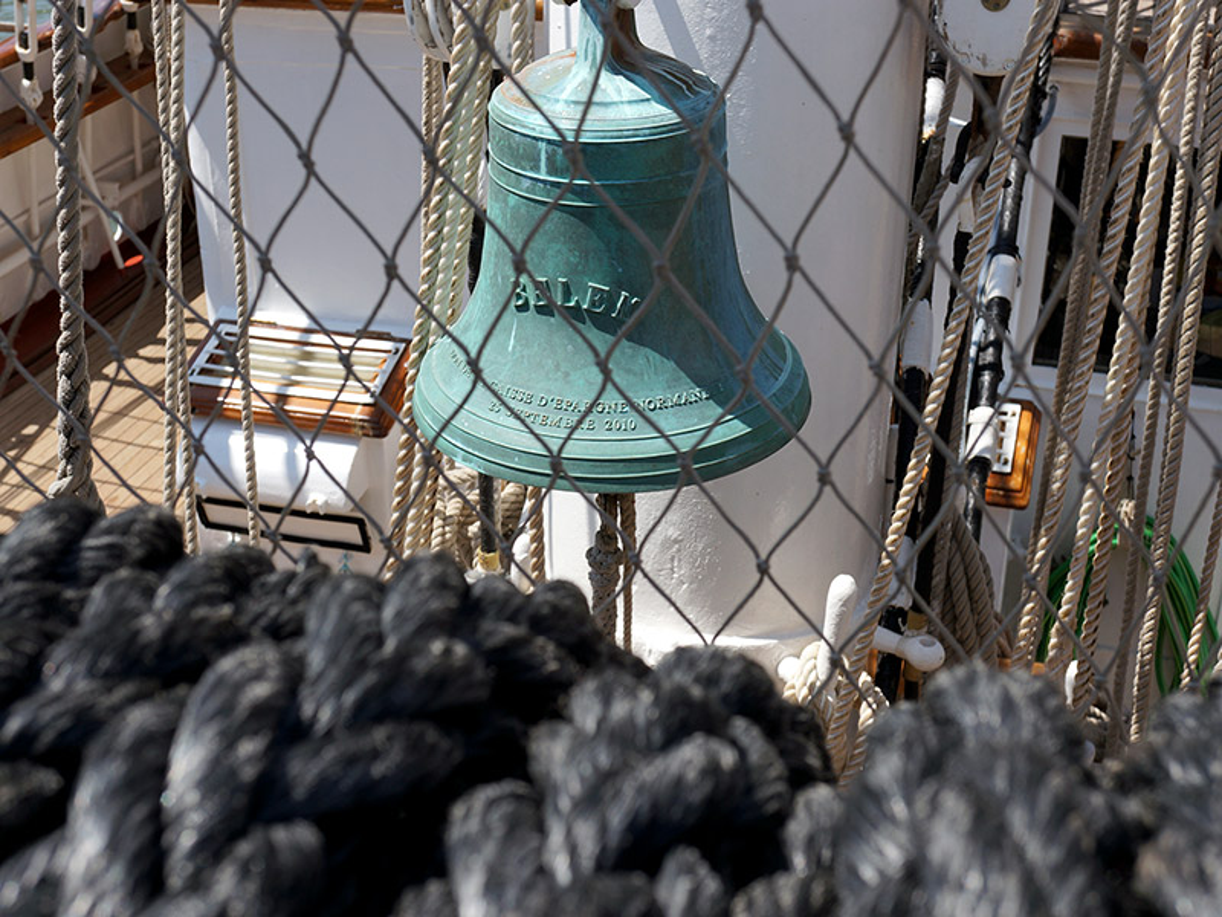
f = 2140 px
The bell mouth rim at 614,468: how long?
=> 0.36m.
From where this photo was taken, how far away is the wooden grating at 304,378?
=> 3.97m.
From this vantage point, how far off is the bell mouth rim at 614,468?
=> 2.11m.
